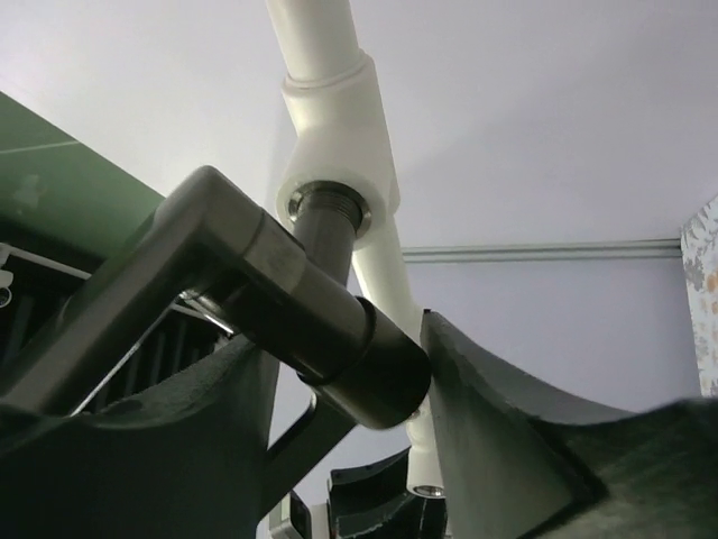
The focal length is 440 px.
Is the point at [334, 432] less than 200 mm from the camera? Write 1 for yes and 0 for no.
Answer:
1
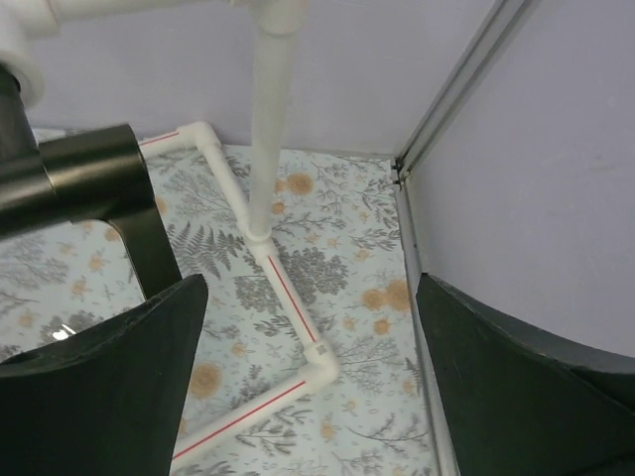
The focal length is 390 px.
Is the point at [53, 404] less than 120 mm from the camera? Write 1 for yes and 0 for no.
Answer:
1
